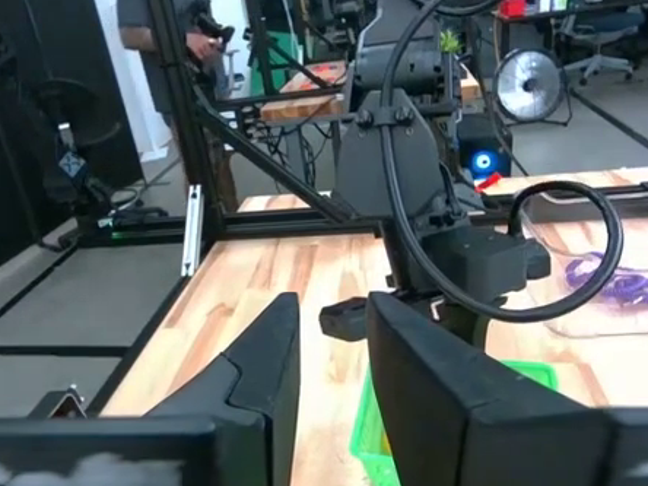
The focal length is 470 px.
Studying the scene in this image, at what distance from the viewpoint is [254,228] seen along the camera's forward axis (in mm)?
815

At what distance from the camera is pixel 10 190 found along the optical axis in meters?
2.760

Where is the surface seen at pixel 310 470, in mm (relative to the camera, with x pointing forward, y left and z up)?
(406, 13, -194)

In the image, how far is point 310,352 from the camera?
1.769ft

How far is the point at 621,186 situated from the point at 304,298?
53.8 centimetres

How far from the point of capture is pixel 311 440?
0.433 m

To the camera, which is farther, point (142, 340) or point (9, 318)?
point (9, 318)

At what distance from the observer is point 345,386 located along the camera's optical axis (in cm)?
48.8

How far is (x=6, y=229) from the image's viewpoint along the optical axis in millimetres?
2749

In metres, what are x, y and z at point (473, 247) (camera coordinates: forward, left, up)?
(0.307, -0.094, -0.003)

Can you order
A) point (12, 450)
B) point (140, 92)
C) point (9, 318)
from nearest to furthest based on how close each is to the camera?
point (12, 450), point (9, 318), point (140, 92)

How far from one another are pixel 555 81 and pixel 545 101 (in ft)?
0.503

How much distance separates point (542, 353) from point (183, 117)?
57.5 cm

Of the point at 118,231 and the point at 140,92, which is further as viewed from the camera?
the point at 140,92

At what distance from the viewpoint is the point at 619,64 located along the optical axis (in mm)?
4566

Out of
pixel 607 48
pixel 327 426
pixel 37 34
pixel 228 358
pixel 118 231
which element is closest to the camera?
pixel 228 358

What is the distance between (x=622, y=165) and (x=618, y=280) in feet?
9.319

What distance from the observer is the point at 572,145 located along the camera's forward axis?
3362 millimetres

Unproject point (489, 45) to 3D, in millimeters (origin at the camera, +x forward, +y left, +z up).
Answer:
(4216, -1449, 1733)

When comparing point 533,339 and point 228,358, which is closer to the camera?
point 228,358

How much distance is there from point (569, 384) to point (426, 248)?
0.243 meters

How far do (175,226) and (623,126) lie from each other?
3696 millimetres

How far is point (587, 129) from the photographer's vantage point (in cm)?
358.9
